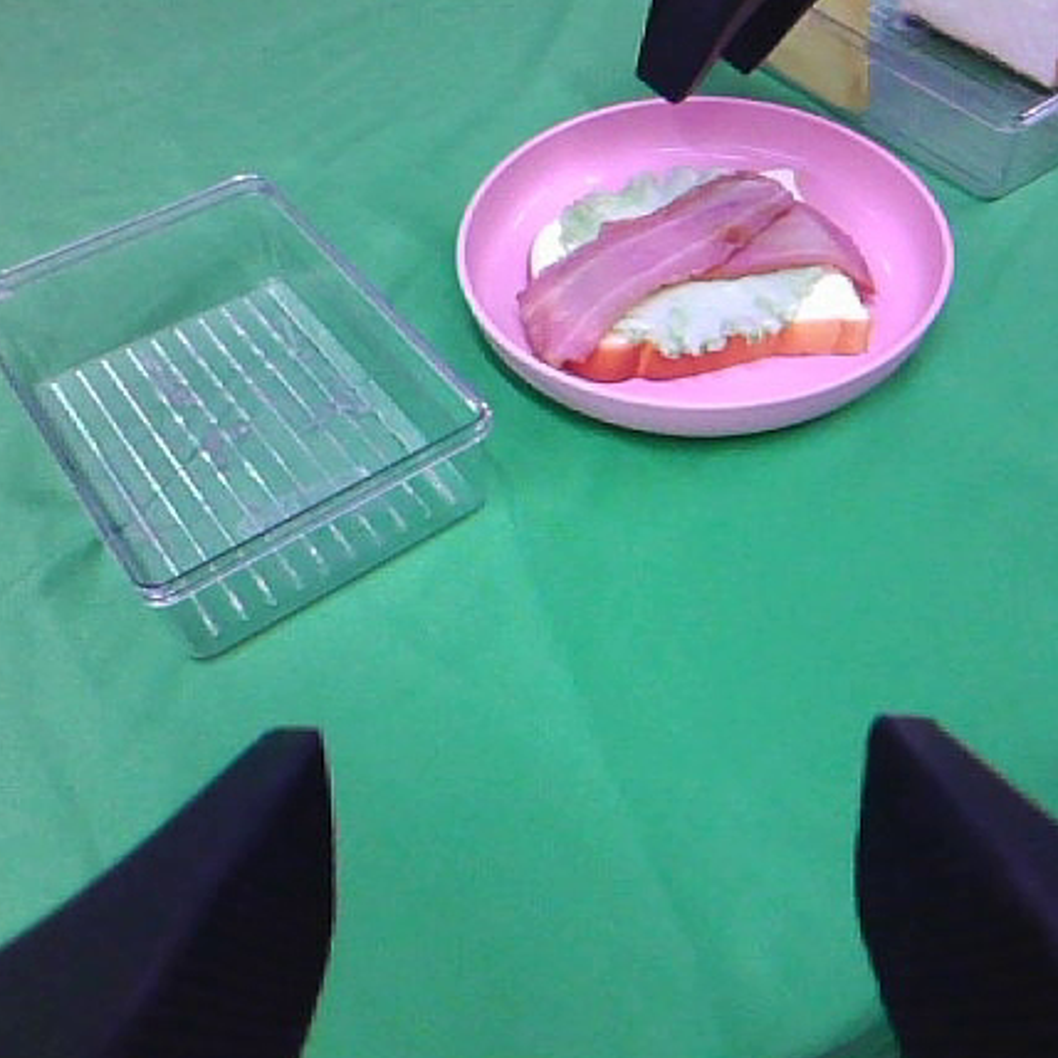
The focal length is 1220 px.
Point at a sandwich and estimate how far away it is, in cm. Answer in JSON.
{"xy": [688, 270], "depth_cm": 50.9}
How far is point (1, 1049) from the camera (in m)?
0.067
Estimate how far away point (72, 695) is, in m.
0.421
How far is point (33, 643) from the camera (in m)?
0.435
